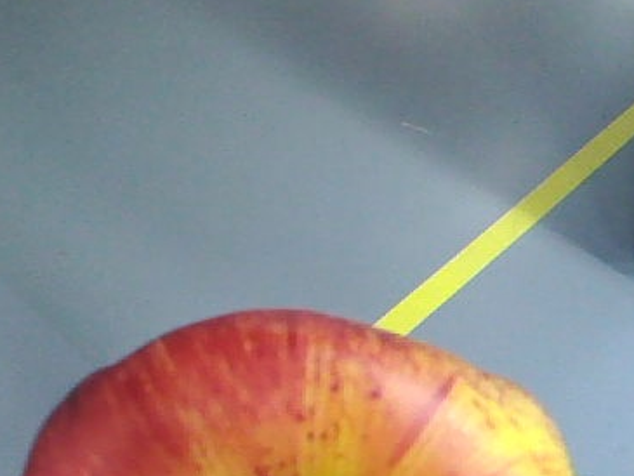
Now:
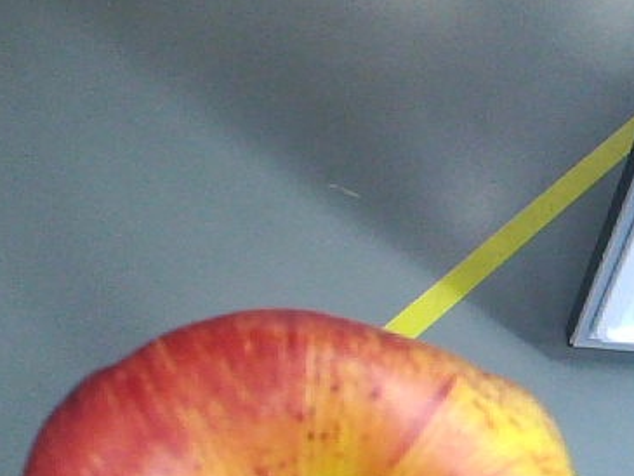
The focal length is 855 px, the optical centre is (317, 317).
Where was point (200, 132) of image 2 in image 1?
[275, 75]
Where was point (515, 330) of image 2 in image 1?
[590, 249]
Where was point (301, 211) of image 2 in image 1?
[378, 145]
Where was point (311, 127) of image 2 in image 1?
[381, 70]
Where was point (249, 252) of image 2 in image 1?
[332, 182]
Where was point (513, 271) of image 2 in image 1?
[584, 196]
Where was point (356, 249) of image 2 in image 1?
[434, 178]
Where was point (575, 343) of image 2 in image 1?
out of view
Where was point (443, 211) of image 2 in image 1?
[514, 143]
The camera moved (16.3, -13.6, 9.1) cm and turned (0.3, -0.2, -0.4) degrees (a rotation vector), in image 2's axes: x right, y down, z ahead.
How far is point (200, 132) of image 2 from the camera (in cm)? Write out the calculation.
Match in image 1: (275, 75)
Lens distortion: small
Without the rotation = (275, 75) rotated by (-0.3, 0.2, 0.4) degrees = (280, 80)
Shift in x = 280 − 200 = 80 px
Pixels from centre = 280 − 317 = -37 px
Depth = (focal length × move right − pixels from centre × move ahead) / shift = (855 × 16.3 − (-37) × 9.1) / 80 = (13936.5 − (-336.7)) / 80 = 14273.2 / 80 = 178.4 cm
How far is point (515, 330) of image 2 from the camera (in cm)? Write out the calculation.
Match in image 1: (590, 249)
Lens distortion: small
Without the rotation = (590, 249) rotated by (-0.3, 0.2, 0.4) degrees = (594, 255)
Shift in x = 594 − 515 = 79 px
Pixels from centre = 594 − 317 = 277 px
Depth = (focal length × move right − pixels from centre × move ahead) / shift = (855 × 16.3 − 277 × 9.1) / 79 = (13936.5 − 2520.7) / 79 = 11415.8 / 79 = 144.5 cm
